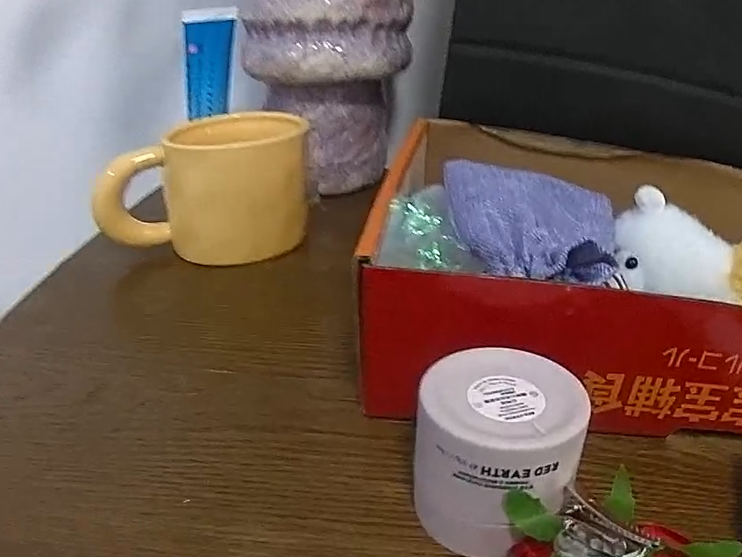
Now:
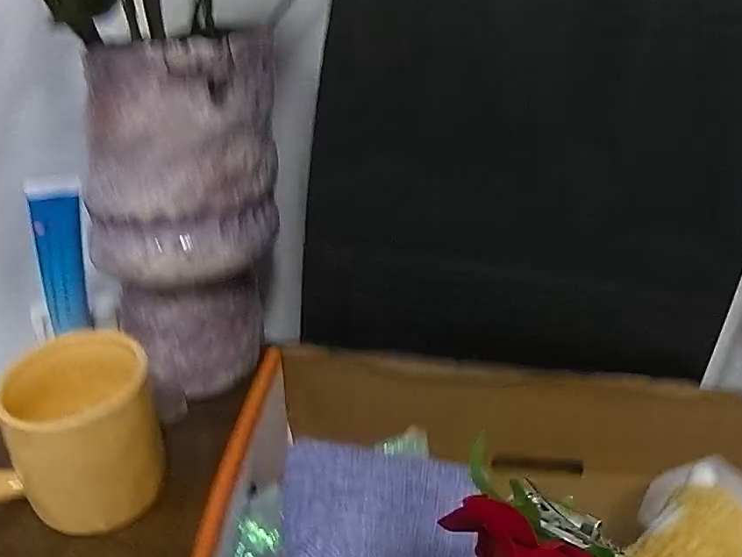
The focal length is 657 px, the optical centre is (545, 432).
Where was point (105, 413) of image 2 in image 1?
[274, 141]
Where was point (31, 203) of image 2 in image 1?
[187, 27]
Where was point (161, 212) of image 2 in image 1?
[325, 17]
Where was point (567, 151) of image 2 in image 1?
out of view
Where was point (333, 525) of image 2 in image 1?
[496, 189]
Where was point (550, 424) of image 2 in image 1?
hidden
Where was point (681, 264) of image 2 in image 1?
out of view
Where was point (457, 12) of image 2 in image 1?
out of view
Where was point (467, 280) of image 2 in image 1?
[582, 77]
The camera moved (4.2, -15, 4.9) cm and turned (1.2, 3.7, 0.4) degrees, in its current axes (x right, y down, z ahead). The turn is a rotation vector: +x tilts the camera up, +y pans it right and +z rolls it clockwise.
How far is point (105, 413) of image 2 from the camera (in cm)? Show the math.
In image 1: (274, 141)
Lens distortion: too large to triangulate
Depth by eye ~ 27.5 cm
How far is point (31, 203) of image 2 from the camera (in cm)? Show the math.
In image 1: (187, 27)
Lens distortion: too large to triangulate
Depth by eye ~ 32.1 cm
